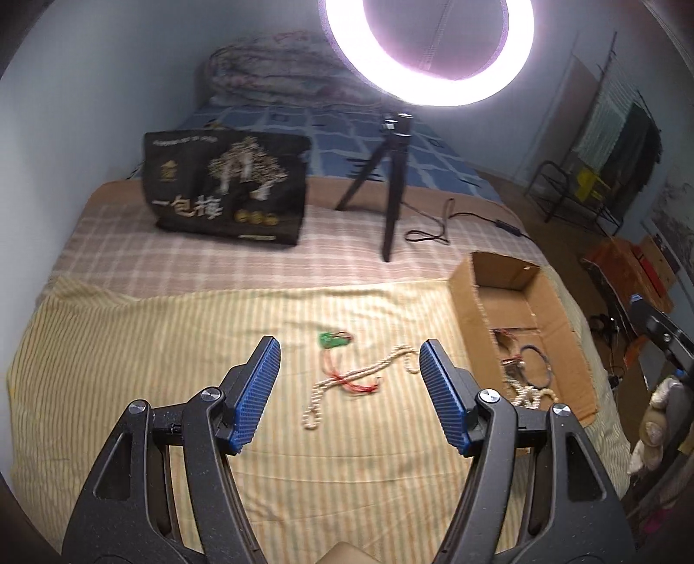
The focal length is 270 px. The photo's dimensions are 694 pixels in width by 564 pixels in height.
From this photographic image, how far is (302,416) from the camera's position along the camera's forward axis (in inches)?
8.48

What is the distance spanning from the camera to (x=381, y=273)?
1.159ft

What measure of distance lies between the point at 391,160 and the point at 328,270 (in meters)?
0.164

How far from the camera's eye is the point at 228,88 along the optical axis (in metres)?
0.728

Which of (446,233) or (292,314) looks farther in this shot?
(446,233)

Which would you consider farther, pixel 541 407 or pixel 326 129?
pixel 326 129

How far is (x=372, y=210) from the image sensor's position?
0.451 metres

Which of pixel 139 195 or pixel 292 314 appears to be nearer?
pixel 292 314

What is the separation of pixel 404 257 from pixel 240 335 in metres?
0.250

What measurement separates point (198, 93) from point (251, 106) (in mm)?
231

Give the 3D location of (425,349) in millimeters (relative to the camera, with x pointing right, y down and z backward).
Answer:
(34, 33, -108)

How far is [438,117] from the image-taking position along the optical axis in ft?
4.739

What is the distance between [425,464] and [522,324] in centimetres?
25.2

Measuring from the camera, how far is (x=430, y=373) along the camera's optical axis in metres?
0.099

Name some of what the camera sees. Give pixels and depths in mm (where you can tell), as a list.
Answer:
- leftover pearl strand [360,375]
- green charm [332,339]: 273 mm
- striped cloth [130,347]: 204 mm
- black bag [226,186]: 290 mm

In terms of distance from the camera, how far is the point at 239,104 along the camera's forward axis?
31.25 inches

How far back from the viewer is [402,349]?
28.3 cm

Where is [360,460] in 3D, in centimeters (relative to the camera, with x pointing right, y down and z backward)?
(1.1, 16.6, -19.5)
